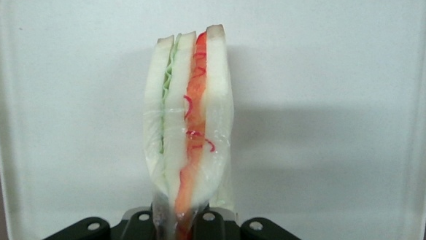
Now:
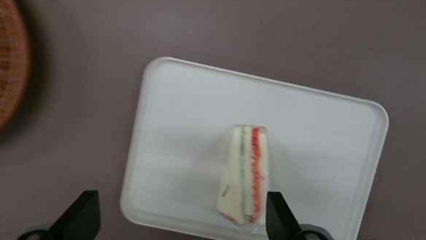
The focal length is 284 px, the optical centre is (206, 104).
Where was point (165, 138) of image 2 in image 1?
[53, 114]
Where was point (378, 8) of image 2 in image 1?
out of view
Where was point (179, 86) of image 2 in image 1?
[51, 15]
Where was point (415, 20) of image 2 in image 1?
out of view
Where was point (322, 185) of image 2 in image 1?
[346, 138]
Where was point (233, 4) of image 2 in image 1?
out of view
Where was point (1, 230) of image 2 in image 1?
out of view
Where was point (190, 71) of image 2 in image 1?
out of view
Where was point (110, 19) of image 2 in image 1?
out of view
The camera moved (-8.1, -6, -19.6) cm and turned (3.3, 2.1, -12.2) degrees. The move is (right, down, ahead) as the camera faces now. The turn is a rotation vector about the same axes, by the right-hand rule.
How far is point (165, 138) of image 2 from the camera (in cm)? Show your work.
Same point in image 1: (53, 114)
Lens distortion: small
Without the rotation = (53, 114) rotated by (-3.3, -2.1, 12.2) degrees = (39, 96)
Parallax in x = 39 - 165 = -126 px
Pixels from centre = 39 - 206 = -167 px
Depth = (focal length * move right - pixels from centre * move ahead) / parallax = (284 * (-8.1) - (-167) * (-19.6)) / (-126) = (-2300.4 - 3273.2) / (-126) = -5573.6 / (-126) = 44.2 cm
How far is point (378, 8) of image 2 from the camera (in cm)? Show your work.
Same point in image 1: out of view, so can't triangulate
Depth by eye ≈ 41.9 cm
